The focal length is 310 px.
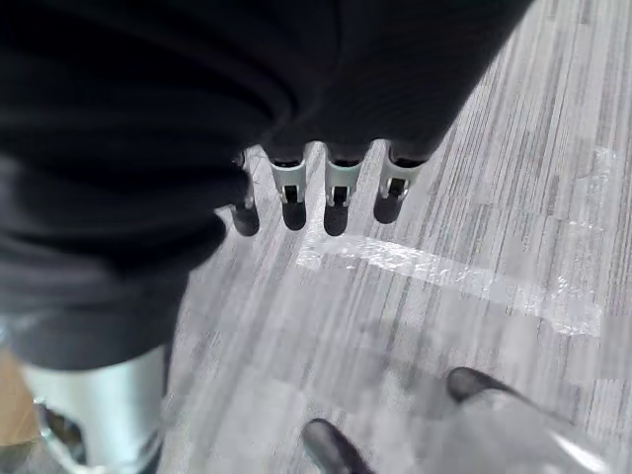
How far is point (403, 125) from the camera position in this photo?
0.090m

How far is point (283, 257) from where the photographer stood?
638mm

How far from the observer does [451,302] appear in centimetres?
55.6

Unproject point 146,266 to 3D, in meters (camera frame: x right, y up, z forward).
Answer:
(-0.033, -0.003, 0.068)

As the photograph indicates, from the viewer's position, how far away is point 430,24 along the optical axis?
0.062 meters

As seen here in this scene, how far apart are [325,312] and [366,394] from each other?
0.156 meters

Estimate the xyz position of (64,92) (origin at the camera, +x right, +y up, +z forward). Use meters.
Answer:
(-0.035, 0.024, 0.046)

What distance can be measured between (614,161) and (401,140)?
742mm

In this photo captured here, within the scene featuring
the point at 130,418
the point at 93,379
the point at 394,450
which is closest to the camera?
the point at 93,379

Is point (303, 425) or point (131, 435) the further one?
point (303, 425)

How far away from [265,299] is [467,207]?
43.0 cm

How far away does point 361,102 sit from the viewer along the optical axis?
7.9cm

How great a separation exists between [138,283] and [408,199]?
0.618 metres

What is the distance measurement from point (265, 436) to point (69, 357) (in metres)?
0.564

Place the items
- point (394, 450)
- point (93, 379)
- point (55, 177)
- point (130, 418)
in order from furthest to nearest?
point (394, 450) → point (130, 418) → point (93, 379) → point (55, 177)

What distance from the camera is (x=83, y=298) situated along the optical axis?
0.065 m

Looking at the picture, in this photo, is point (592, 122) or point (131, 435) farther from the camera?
point (592, 122)

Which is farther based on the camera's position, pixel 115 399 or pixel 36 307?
pixel 115 399

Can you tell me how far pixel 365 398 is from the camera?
54.0 cm

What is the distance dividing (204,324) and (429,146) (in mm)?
604

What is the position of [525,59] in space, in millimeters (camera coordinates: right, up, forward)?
(482, 413, 664)

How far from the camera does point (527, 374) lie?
50.4 cm

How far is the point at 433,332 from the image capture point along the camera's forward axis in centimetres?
54.8
